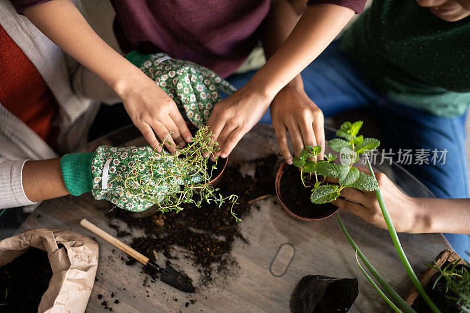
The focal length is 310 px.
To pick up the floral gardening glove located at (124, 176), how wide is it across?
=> 9.1 cm
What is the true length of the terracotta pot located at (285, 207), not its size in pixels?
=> 9.2 cm
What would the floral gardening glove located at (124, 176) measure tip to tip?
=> 20.5 cm
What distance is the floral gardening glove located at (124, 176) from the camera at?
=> 46.2 cm
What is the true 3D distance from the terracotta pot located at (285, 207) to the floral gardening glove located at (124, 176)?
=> 24.5 cm
